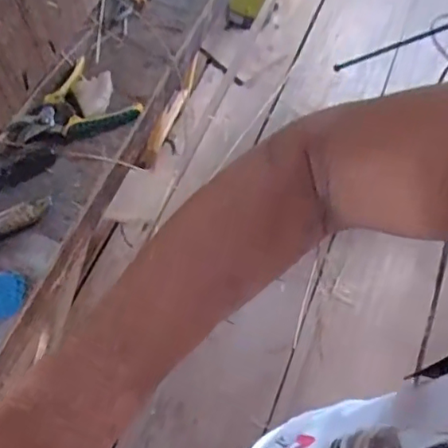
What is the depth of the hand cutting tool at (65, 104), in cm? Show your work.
Opposite edges: (28, 144), (105, 72)
True span across the line of sight ≈ 14.9 cm
Span in the image = √((105 - 28)² + (144 - 72)²) = 105 px
Focal length ≈ 560 px
Distance from the camera = focal length × true span / span in the image = 560 × 14.9 / 105 = 79.5 cm
